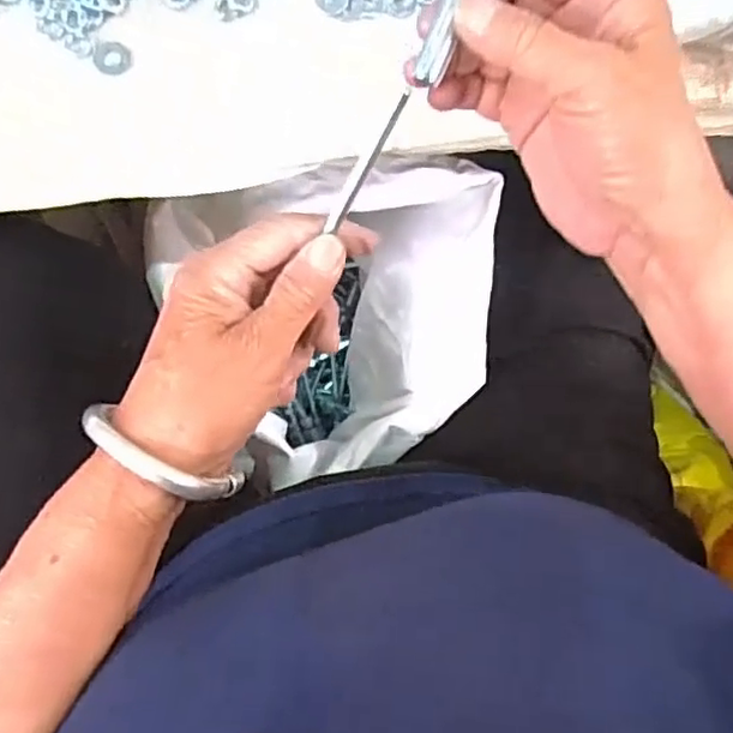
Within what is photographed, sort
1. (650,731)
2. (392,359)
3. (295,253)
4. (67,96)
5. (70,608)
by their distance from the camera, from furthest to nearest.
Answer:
(392,359) > (67,96) > (295,253) > (70,608) > (650,731)

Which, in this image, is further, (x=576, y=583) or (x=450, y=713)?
(x=576, y=583)

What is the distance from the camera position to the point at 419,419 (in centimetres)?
54.9

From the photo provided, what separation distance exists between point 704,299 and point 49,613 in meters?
0.273

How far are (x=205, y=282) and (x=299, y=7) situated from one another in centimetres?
18.5

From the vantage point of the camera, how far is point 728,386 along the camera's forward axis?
0.952 feet

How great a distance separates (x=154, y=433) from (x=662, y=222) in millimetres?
210

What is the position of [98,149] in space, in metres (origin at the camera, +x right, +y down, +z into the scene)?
(-0.142, -0.115, 0.396)

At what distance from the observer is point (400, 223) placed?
57.8 cm

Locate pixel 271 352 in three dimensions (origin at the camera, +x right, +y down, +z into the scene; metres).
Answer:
(-0.039, -0.006, 0.304)

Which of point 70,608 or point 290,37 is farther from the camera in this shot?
point 290,37

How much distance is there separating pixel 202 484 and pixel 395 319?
12.38 inches

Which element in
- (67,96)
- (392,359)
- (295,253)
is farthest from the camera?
(392,359)

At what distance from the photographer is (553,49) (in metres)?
0.263

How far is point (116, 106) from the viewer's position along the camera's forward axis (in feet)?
1.285

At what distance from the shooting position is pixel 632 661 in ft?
0.794

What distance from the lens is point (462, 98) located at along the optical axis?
0.316m

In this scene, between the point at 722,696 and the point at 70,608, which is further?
the point at 70,608

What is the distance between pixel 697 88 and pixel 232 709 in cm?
38.7

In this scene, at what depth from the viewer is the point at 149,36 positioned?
1.284 feet

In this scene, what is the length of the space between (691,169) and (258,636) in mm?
234

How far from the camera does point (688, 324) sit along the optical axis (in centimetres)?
29.0

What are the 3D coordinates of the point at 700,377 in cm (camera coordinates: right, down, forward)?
(13.8, 0.4, 30.0)
